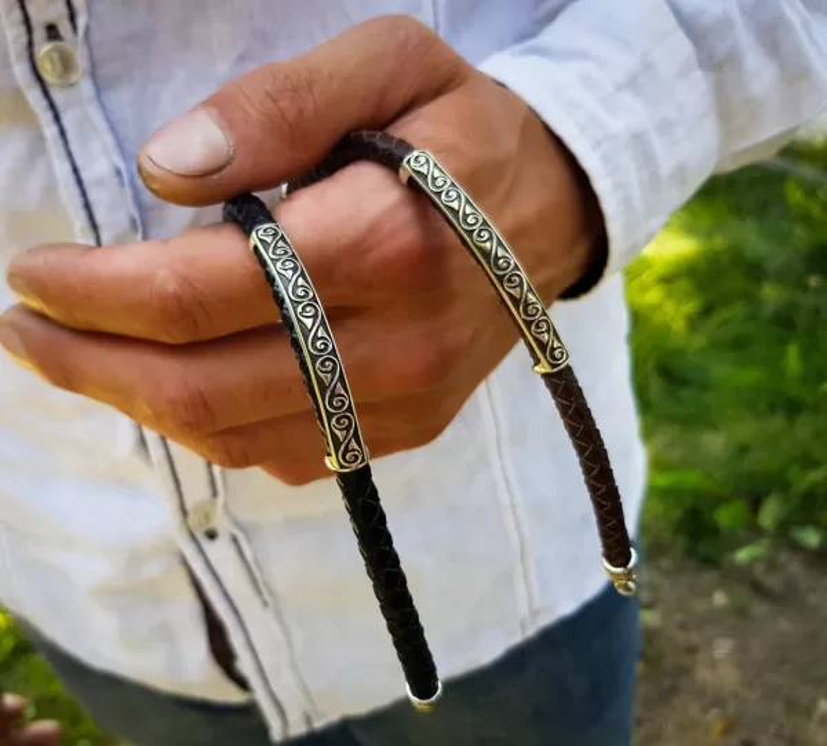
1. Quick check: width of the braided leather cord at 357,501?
0.7 cm
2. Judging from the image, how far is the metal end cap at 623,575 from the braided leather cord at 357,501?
6.8 cm
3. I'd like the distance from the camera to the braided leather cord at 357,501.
26.2 cm
